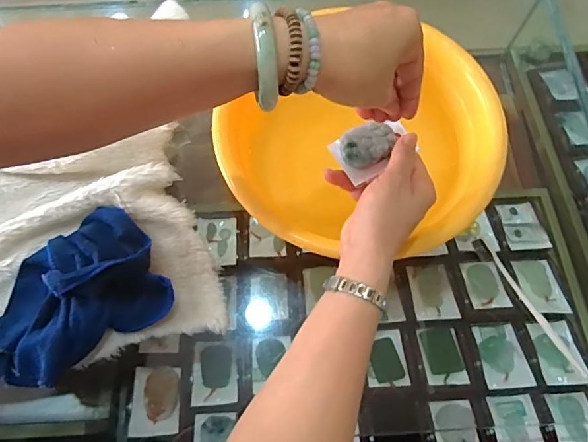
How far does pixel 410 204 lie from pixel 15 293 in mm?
411

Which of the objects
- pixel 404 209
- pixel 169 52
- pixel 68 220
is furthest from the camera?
pixel 68 220

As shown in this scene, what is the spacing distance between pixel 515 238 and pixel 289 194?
0.322 meters

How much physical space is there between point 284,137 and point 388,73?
9.55 inches

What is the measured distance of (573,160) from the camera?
693 mm

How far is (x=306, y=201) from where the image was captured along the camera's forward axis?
0.536 meters

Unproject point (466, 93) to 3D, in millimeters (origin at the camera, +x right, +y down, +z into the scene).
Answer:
(185, -137, 515)

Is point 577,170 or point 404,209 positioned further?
point 577,170

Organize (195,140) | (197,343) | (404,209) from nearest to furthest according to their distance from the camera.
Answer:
(404,209)
(197,343)
(195,140)

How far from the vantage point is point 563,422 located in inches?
21.70

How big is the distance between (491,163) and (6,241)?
51.0 centimetres

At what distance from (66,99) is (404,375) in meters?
0.468

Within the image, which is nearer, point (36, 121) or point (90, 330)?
point (36, 121)

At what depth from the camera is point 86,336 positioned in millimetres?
464

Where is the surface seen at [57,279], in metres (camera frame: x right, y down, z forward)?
(-0.235, 0.058, 0.466)

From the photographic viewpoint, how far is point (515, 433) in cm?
54.0

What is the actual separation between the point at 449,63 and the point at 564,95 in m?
0.308

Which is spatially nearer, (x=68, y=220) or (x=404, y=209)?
(x=404, y=209)

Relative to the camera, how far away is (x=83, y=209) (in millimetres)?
509

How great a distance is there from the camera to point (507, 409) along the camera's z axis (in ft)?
1.835

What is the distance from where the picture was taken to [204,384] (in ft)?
1.832

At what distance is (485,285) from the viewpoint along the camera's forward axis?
2.041ft

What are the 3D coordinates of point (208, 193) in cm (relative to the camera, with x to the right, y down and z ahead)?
(-12.8, -4.0, 70.6)
